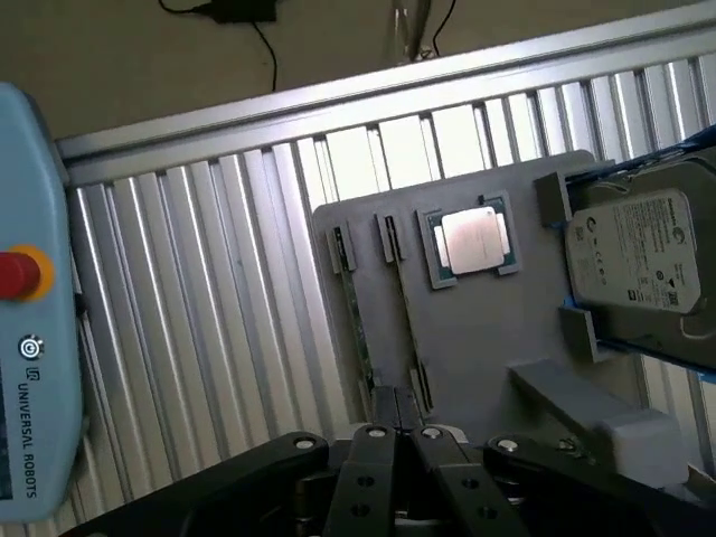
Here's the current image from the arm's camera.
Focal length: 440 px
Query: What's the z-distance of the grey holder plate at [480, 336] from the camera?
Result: about 32.0 centimetres
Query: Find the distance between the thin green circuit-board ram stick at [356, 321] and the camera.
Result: about 31.7 centimetres
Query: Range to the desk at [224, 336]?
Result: about 33.1 centimetres
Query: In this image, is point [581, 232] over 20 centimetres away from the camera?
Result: yes
